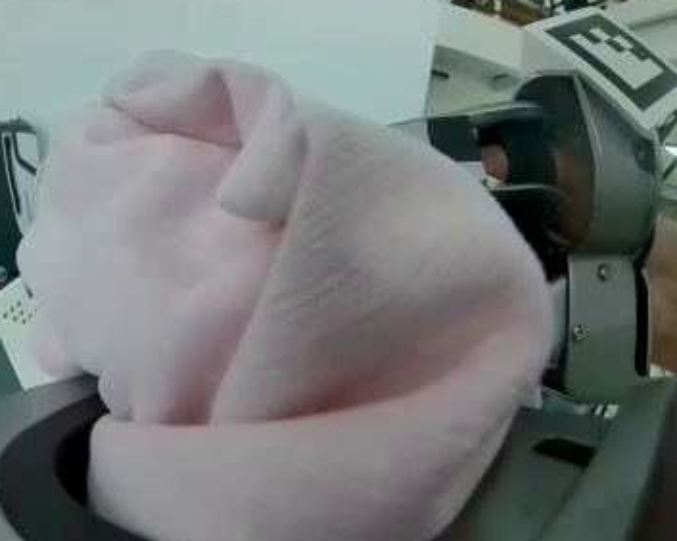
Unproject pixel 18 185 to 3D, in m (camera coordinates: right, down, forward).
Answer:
(-2.073, -0.505, 1.084)

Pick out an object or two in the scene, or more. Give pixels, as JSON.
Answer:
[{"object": "cloth", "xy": [275, 342]}]

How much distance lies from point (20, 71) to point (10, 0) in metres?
0.729

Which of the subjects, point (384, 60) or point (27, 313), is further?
point (384, 60)

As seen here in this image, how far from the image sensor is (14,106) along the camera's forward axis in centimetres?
111.5

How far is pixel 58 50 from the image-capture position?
3.339 feet

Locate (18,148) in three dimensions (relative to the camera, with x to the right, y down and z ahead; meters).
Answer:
(-2.020, -0.747, 1.000)

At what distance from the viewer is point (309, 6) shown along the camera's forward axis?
1182 millimetres

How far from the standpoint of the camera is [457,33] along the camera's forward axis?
8.177ft

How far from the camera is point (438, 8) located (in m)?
1.256

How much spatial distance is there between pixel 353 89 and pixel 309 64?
27.4 cm

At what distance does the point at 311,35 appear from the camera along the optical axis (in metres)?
1.256

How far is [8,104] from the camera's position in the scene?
1.096 meters

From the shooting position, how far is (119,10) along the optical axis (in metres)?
1.001

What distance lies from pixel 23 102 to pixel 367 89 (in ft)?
8.624

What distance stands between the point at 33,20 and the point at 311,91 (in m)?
2.309
